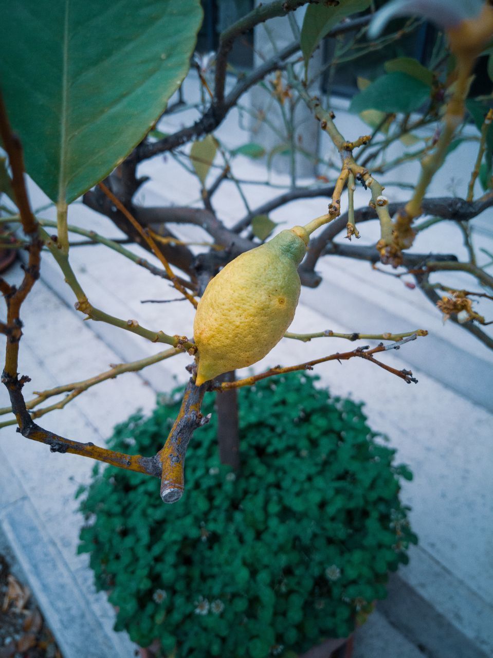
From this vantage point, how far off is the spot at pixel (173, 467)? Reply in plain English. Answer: Approximately 37.4 centimetres.
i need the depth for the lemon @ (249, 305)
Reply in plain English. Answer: 36.3 centimetres from the camera.
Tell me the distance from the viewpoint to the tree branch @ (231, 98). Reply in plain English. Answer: That's 65.7 centimetres.
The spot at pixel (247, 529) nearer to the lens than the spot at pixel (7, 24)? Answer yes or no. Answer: no
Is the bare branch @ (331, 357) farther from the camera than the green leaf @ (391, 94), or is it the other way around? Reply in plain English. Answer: The green leaf is further away.
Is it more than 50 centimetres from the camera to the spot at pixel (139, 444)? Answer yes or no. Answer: yes
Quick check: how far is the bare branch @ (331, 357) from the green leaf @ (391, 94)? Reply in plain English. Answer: Around 29.7 centimetres, point to point.
